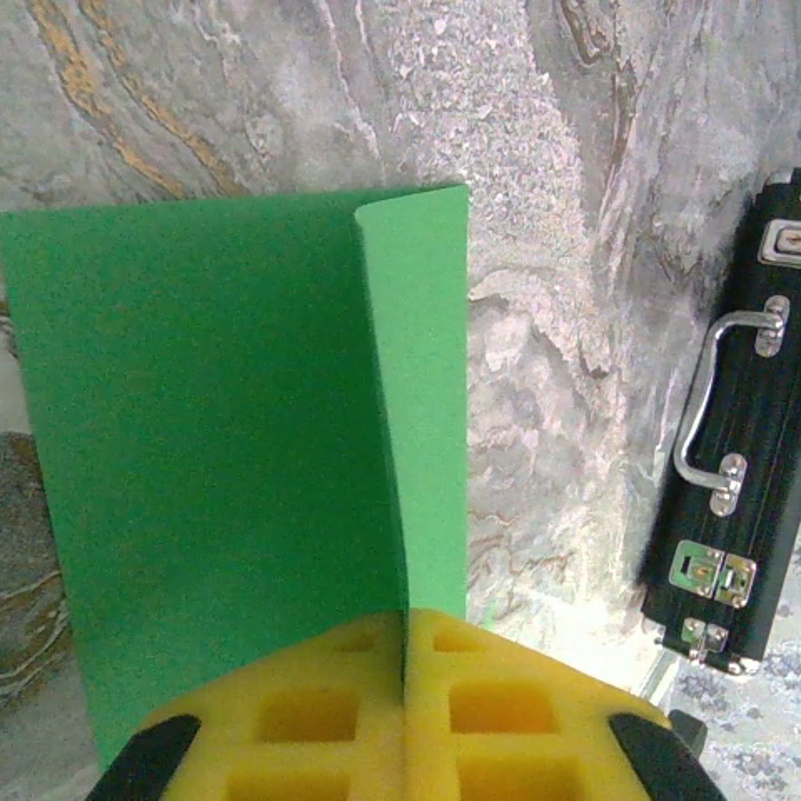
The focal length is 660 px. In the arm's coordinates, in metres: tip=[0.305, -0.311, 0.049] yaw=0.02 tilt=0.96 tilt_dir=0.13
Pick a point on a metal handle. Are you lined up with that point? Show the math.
Metal handle: at (725, 483)
Spot straight below the gripper: (238, 568)
Offset right in the image ≈ 0.313 m
Offset up in the image ≈ -0.107 m, ignoring height (the point only appears above the landing spot because of the viewpoint)
Image right, in the arm's axes = (cos(yaw), sin(yaw)) = (cos(0.02), sin(0.02)) = (1.000, 0.020)
Image up, in the arm's axes = (-sin(yaw), cos(yaw)) = (-0.020, 1.000)
Move = offset right × image right + offset up × image up = 0.313 × (1.000, 0.020) + (-0.107) × (-0.020, 1.000) = (0.315, -0.101) m
Target = tip + move = (0.305, -0.311) + (0.315, -0.101) = (0.620, -0.412) m
Length of the move = √(0.315² + (-0.101)²) = 0.331 m
Lined up (within 0.02 m)? 0.331 ≥ 0.02, so no
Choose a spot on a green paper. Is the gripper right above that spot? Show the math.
Green paper: at (242, 362)
Spot straight below the gripper: (238, 568)
Offset right in the image ≈ -0.007 m
Offset up in the image ≈ 0.041 m
Image right, in the arm's axes = (cos(yaw), sin(yaw)) = (cos(0.02), sin(0.02)) = (1.000, 0.020)
Image up, in the arm's axes = (-sin(yaw), cos(yaw)) = (-0.020, 1.000)
Move = offset right × image right + offset up × image up = -0.007 × (1.000, 0.020) + 0.041 × (-0.020, 1.000) = (-0.008, 0.041) m
Target = tip + move = (0.305, -0.311) + (-0.008, 0.041) = (0.297, -0.270) m
Length of the move = √((-0.008)² + 0.041²) = 0.042 m
Lined up (within 0.02 m)? 0.042 ≥ 0.02, so no
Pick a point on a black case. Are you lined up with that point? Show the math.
Black case: at (718, 558)
Spot straight below the gripper: (238, 568)
Offset right in the image ≈ 0.300 m
Offset up in the image ≈ -0.148 m
Image right, in the arm's axes = (cos(yaw), sin(yaw)) = (cos(0.02), sin(0.02)) = (1.000, 0.020)
Image up, in the arm's axes = (-sin(yaw), cos(yaw)) = (-0.020, 1.000)
Move = offset right × image right + offset up × image up = 0.300 × (1.000, 0.020) + (-0.148) × (-0.020, 1.000) = (0.303, -0.142) m
Target = tip + move = (0.305, -0.311) + (0.303, -0.142) = (0.608, -0.453) m
Length of the move = √(0.303² + (-0.142)²) = 0.335 m
Lined up (within 0.02 m)? 0.335 ≥ 0.02, so no
